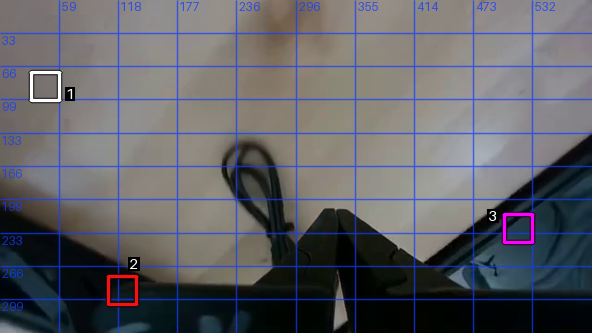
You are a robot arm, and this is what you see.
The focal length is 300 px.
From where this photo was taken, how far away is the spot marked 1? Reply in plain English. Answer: The picture puts the spot marked 1 at a depth of 162 millimetres.
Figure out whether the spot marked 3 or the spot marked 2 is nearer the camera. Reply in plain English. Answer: Weighing the spot marked 2 against the spot marked 3 for camera distance, the nearer is the spot marked 2.
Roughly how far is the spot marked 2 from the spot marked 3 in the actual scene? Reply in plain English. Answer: Measured point to point, the spot marked 2 and the spot marked 3 are 304 millimetres apart.
